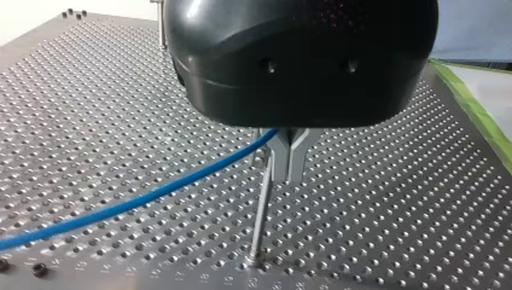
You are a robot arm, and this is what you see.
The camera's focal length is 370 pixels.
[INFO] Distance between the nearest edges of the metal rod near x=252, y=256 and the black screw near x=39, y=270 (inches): 6.2
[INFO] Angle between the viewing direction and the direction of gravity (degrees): 57
